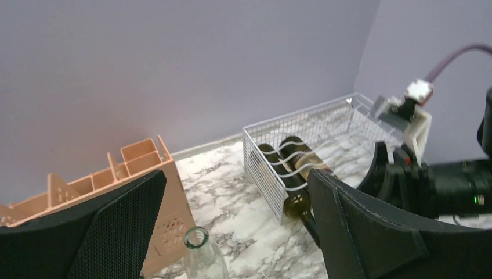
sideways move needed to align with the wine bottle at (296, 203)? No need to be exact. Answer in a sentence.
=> Taken left-right from the claw, the wine bottle at (296, 203) is located 11 centimetres to the right.
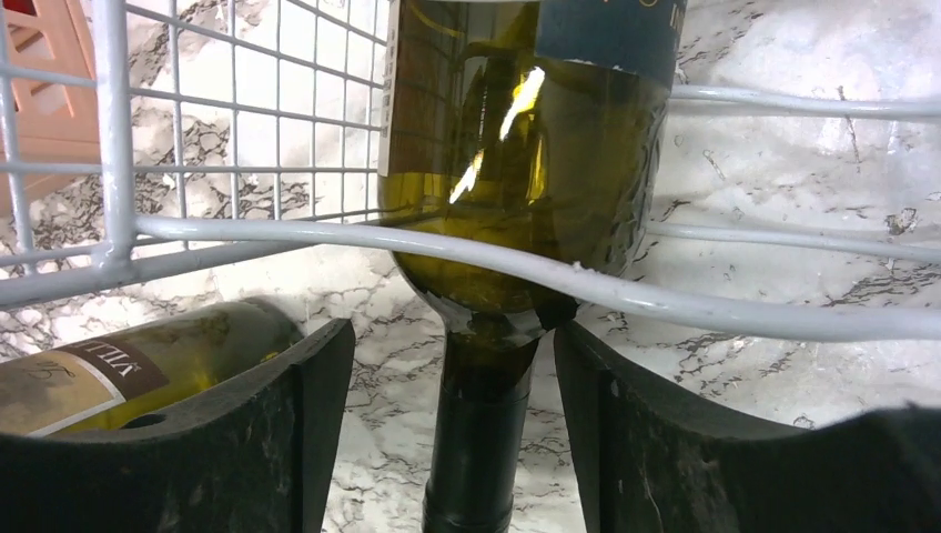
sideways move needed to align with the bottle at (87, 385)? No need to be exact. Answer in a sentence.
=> Taken left-right from the claw, the bottle at (87, 385) is located 11 centimetres to the left.
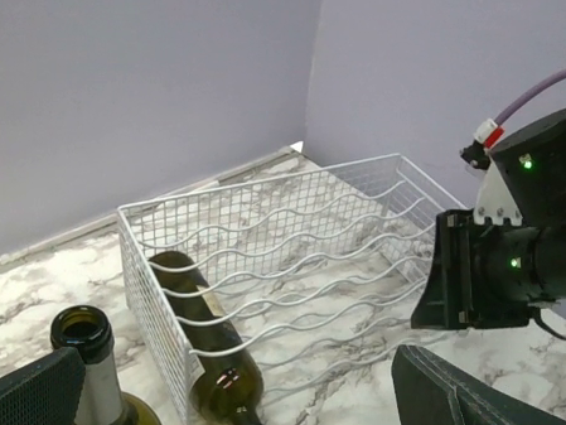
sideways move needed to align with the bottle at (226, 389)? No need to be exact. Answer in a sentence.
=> Taken left-right from the claw, the bottle at (226, 389) is located 3 centimetres to the left.
